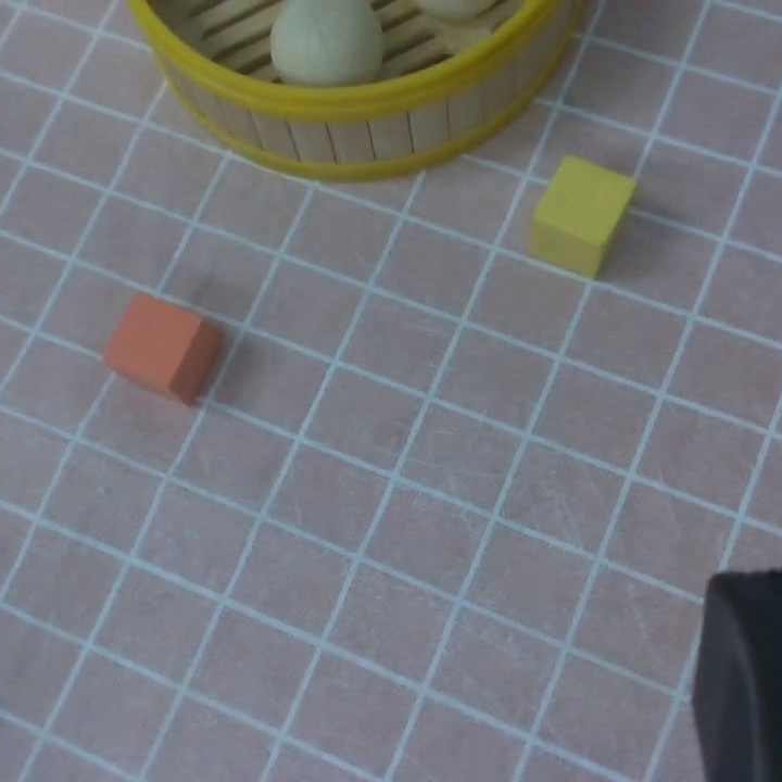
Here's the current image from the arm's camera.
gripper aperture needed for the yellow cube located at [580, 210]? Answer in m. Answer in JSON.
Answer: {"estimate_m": 0.03}
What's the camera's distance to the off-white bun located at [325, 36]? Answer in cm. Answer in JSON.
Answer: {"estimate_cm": 44}
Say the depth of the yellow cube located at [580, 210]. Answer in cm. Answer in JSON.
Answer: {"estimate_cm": 43}
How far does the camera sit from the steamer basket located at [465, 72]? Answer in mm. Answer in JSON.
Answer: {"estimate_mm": 425}
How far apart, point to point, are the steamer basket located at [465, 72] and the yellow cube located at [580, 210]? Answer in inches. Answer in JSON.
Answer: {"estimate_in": 3}
